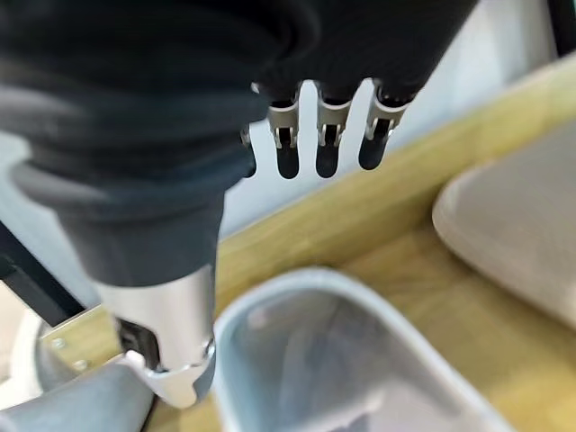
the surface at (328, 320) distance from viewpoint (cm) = 21.1
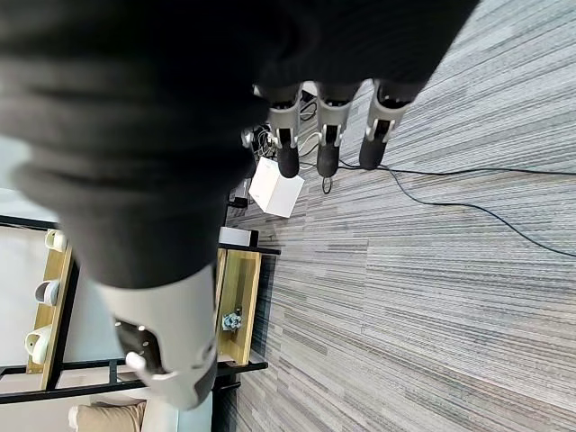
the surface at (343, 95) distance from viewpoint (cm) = 10.2
